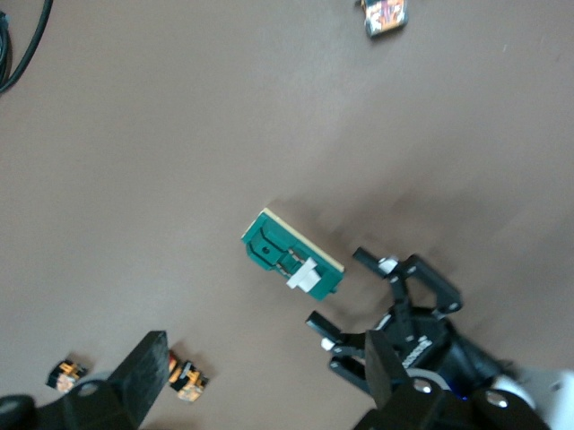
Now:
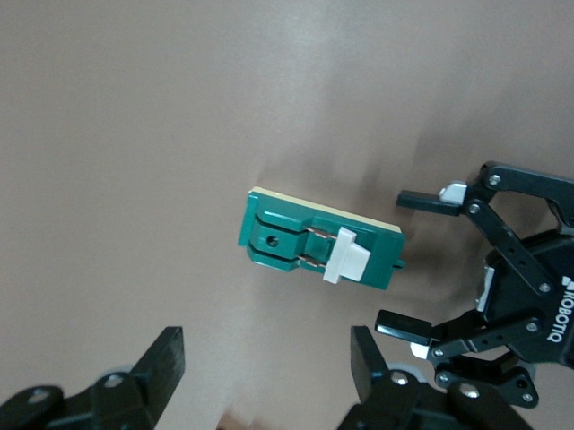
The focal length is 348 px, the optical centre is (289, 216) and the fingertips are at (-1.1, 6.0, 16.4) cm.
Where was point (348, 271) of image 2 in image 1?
[303, 284]
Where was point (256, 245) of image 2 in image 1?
[254, 247]
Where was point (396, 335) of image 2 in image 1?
[317, 330]
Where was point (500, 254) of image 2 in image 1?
[395, 311]
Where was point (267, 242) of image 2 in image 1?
[262, 249]
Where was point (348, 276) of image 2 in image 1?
[302, 287]
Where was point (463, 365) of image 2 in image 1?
[348, 362]
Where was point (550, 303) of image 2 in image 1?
[408, 347]
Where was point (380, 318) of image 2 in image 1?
[311, 316]
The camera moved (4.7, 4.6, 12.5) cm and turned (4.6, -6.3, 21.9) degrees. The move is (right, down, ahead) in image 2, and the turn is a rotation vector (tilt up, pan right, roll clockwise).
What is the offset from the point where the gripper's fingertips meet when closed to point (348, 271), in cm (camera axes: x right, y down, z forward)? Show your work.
Match in image 1: (303, 284)
Lens distortion: small
With the camera's turn undone = (303, 284) rotated by (-4.6, 6.3, -21.9) degrees = (372, 296)
Shift in y = 296 - 271 = 25 px
Pixels from centre = 296 - 216 = 80 px
Depth = (focal length * move down - pixels from centre * move ahead) / shift = (348 * 4.6 - 80 * 12.5) / 25 = (1600.8 - 1000) / 25 = 600.8 / 25 = 24.0 cm
Right of the camera = (x - centre x) * depth / focal length = (348 - 289) * 24.0 / 348 = 4.1 cm
Down from the camera = (y - centre y) * depth / focal length = (271 - 216) * 24.0 / 348 = 3.8 cm
Offset = (right, down, depth) - fingertips = (4.1, 3.8, 24.0) - (-1.1, 6.0, 16.4) = (5.2, -2.2, 7.6) cm
Between the fingers? no
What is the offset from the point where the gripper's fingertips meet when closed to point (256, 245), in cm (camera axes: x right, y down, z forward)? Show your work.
Match in image 1: (254, 247)
Lens distortion: small
With the camera's turn undone = (254, 247) rotated by (-4.6, 6.3, -21.9) degrees = (311, 278)
Shift in x = 311 - 256 = 55 px
Pixels from centre = 311 - 289 = 22 px
Depth = (focal length * move right - pixels from centre * move ahead) / shift = (348 * 4.7 - 22 * 12.5) / 55 = (1635.6 - 275) / 55 = 1360.6 / 55 = 24.7 cm
Right of the camera = (x - centre x) * depth / focal length = (256 - 289) * 24.7 / 348 = -2.3 cm
Down from the camera = (y - centre y) * depth / focal length = (245 - 216) * 24.7 / 348 = 2.1 cm
Offset = (right, down, depth) - fingertips = (-2.3, 2.1, 24.7) - (-1.1, 6.0, 16.4) = (-1.2, -3.9, 8.3) cm
Between the fingers? no
